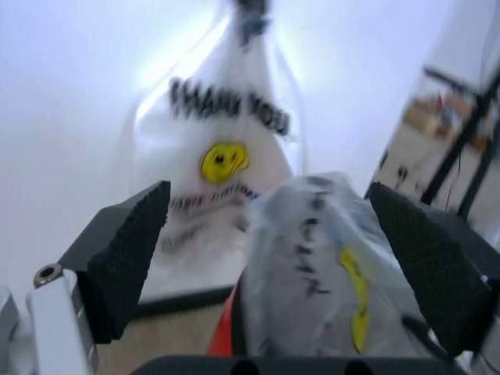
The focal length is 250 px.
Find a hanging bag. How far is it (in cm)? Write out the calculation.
Position in the image: (219, 164)
Opposite edges: (134, 155), (302, 141)
Apparent size = sqrt((302 - 134)^2 + (155 - 141)^2) = 169 px
Physical size: about 29.5 cm
Depth = focal length * physical size / apparent size = 250 * 29.5 / 169 = 43.6 cm
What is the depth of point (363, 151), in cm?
68.4
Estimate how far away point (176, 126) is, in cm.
39.6
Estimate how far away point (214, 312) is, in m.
0.69
